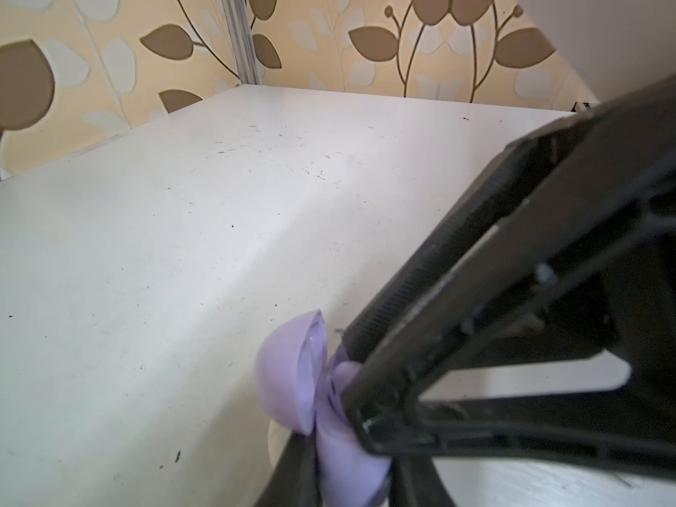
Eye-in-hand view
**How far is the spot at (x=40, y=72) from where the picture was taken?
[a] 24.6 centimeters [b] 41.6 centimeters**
b

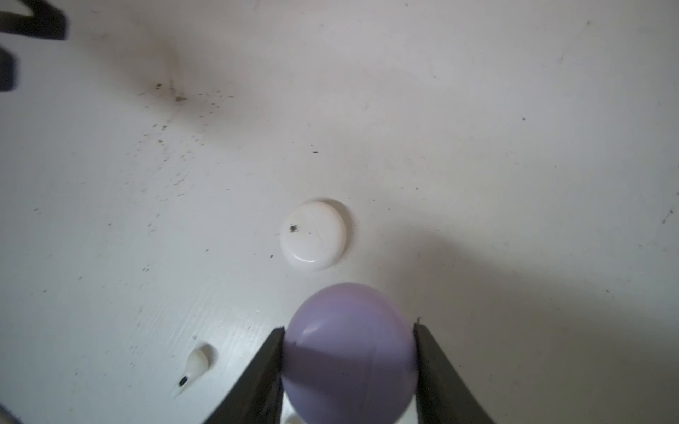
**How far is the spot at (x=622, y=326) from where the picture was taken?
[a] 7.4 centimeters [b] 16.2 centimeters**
b

